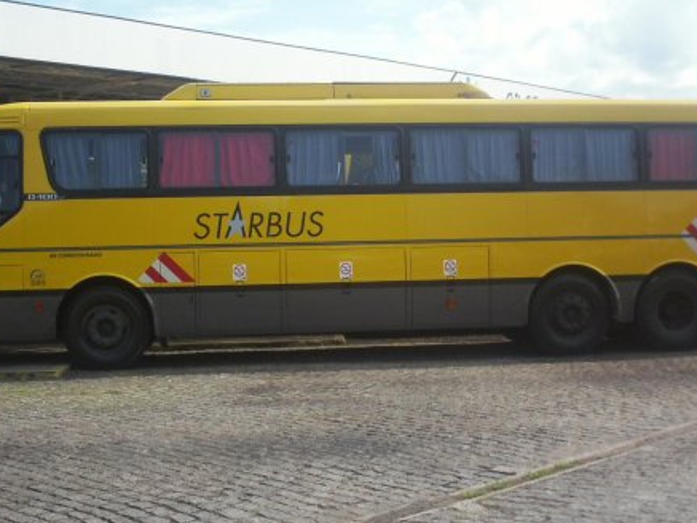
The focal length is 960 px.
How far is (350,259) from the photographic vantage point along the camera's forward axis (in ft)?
41.8

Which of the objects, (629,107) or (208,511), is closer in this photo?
(208,511)

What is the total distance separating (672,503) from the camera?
19.1 ft

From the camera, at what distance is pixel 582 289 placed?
1318cm

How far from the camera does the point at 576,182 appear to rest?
13172 mm

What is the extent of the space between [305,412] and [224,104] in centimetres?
528

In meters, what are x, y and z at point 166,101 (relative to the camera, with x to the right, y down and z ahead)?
(-2.43, -2.14, 13.01)

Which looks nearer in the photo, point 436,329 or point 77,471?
point 77,471

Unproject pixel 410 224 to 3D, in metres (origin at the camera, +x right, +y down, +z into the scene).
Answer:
(0.83, -0.50, 12.85)

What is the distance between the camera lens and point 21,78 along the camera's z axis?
63.7 feet

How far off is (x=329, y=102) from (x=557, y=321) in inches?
170

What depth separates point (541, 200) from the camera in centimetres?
1310

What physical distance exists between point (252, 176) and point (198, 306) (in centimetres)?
185

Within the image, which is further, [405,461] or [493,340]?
[493,340]

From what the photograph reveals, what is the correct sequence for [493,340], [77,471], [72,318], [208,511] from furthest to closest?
[493,340] > [72,318] > [77,471] > [208,511]

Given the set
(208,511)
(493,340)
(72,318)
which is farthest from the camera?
(493,340)

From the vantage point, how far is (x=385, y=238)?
12798mm

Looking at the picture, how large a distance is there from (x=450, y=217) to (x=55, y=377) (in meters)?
5.44

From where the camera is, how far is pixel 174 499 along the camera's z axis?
20.2 ft

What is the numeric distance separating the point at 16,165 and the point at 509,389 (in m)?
6.89

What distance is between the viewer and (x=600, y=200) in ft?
43.2

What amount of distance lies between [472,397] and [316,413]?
1717 mm

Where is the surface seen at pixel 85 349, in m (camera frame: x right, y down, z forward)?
(-3.38, 1.14, 12.53)
